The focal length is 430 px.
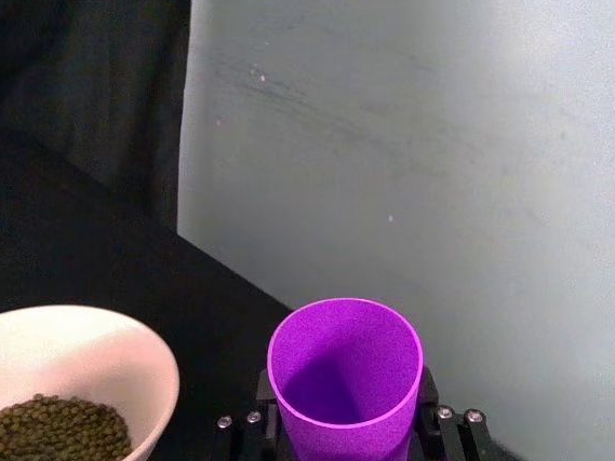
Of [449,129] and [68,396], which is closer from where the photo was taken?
[68,396]

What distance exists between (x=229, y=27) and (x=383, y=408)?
798mm

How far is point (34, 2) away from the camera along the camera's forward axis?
67.9 centimetres

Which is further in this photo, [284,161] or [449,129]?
[284,161]

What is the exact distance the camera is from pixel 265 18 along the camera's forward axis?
0.753m

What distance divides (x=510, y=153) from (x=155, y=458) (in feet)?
1.809

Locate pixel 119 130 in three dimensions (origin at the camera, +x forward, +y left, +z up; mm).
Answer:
(819, 361, 193)

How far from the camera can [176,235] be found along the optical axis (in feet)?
1.796

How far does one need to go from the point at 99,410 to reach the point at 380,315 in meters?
0.231

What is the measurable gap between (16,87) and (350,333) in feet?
2.670

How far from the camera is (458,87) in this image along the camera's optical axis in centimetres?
60.2

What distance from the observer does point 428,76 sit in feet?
2.038

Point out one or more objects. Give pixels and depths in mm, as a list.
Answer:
- cup [344, 383]: 171 mm

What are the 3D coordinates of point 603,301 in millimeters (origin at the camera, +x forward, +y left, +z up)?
(562, -399, -96)

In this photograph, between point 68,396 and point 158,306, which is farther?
point 158,306

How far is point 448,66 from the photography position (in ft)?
1.982

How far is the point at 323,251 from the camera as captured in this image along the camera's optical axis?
0.792 meters

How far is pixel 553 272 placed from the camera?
0.587 metres
